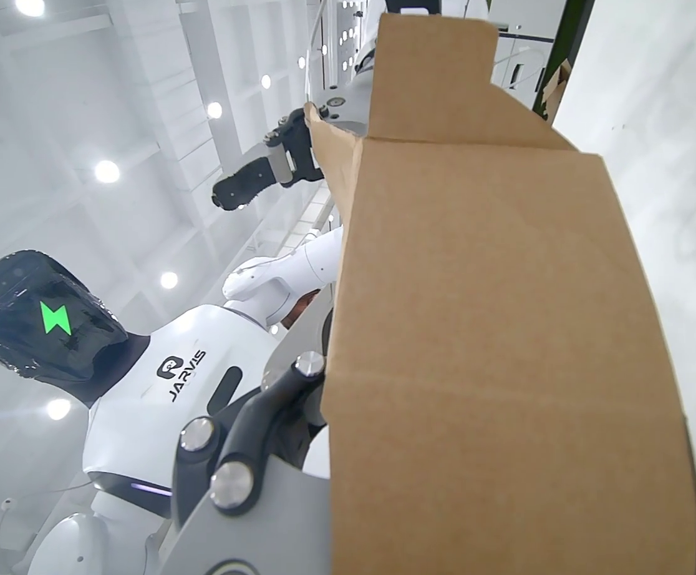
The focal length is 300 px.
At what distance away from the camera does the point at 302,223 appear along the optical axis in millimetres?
6472

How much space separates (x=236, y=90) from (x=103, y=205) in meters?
2.668

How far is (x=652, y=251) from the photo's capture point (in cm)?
24.8

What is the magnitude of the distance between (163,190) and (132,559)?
4.650 metres

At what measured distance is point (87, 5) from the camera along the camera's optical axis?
284.2 centimetres

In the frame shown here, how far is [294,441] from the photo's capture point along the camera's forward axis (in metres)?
0.073

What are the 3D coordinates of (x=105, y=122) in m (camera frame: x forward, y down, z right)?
(3.326, -1.932, -2.847)

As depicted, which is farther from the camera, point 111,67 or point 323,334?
point 111,67

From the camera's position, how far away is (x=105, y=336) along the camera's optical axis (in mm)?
480

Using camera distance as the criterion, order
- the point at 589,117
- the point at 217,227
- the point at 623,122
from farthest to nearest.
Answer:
1. the point at 217,227
2. the point at 589,117
3. the point at 623,122

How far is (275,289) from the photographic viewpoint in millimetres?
587

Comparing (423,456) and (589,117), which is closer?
(423,456)

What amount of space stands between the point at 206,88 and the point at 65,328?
5.027m

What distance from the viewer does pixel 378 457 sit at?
0.052 m

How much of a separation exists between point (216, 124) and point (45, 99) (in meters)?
2.085

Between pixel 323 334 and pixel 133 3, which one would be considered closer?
pixel 323 334

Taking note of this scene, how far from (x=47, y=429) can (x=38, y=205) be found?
2395mm

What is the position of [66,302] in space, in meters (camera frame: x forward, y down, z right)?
(0.444, 0.023, -0.431)

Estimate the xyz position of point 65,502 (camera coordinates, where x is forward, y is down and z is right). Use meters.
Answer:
(3.196, 2.465, -3.254)

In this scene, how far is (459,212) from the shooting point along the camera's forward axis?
0.234 feet

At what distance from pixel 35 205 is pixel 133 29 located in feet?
7.297

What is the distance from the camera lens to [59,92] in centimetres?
286.7

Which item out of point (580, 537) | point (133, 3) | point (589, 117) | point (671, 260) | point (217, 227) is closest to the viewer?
point (580, 537)
